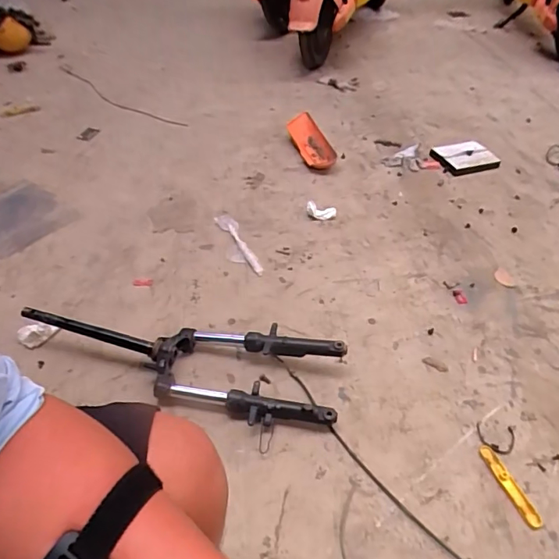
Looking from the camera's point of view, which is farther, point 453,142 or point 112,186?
point 453,142

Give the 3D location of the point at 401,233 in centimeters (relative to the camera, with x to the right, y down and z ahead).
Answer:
(35.6, -13.3, 138.6)

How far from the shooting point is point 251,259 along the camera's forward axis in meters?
1.271

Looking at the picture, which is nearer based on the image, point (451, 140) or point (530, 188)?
point (530, 188)

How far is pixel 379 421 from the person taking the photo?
37.90 inches

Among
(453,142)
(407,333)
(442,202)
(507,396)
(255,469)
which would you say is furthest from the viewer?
(453,142)

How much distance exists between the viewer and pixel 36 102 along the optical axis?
1.876 m

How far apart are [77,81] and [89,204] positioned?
0.787 meters

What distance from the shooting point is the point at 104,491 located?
0.897 feet

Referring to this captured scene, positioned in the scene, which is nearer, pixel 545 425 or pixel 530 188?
pixel 545 425

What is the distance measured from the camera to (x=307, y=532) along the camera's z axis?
0.824m

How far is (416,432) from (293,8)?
1.461 meters

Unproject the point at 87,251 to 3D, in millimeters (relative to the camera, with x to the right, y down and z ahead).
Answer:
(-532, -79, 1317)

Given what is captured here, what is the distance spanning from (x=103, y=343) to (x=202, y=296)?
271mm

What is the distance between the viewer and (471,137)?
67.94 inches

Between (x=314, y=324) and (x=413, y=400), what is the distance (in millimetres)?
286

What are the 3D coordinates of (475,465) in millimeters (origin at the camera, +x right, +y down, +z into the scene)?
(370, 352, 901)

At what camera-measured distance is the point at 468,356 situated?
1.078 meters

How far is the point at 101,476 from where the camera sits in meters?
0.279

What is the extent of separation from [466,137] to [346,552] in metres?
1.468

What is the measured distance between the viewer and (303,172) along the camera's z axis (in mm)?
1577

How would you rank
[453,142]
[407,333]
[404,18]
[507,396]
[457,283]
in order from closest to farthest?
[507,396], [407,333], [457,283], [453,142], [404,18]

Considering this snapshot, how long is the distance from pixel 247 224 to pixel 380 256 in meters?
0.393
